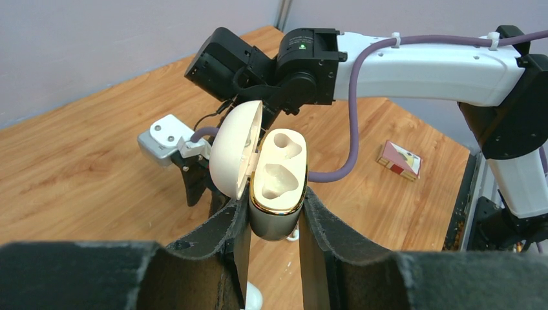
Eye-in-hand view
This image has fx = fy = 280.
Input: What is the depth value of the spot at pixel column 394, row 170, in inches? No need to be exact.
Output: 24
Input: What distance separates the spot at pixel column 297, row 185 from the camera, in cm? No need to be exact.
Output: 11
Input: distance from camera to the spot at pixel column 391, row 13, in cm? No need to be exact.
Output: 74
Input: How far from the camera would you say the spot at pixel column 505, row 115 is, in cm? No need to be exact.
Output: 29
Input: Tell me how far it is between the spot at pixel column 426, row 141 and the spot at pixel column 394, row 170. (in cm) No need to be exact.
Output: 18
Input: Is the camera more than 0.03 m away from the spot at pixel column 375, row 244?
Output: Yes
